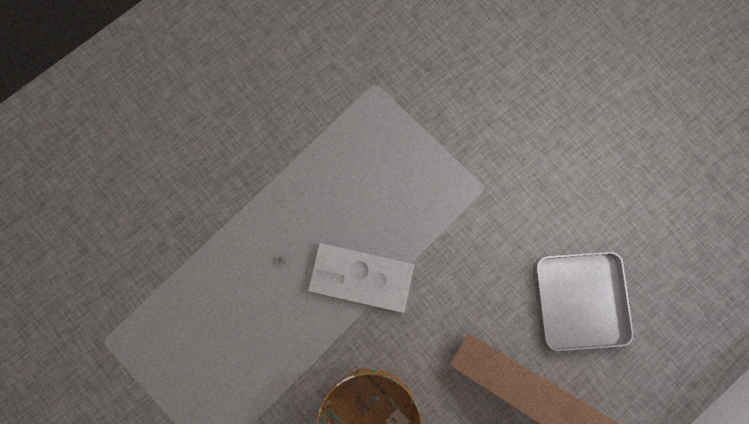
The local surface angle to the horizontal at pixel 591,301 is 0°.
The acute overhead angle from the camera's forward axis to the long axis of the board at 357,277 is 77°.
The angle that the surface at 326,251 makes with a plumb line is 90°.
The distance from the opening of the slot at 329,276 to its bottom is 0.005 m.
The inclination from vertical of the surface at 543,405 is 64°.
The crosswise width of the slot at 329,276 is 0.013 m.
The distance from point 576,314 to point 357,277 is 0.347 m.
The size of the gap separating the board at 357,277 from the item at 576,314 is 0.189 m.
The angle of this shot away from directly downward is 9°.
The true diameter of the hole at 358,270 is 0.029 m.
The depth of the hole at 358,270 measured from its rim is 0.007 m.
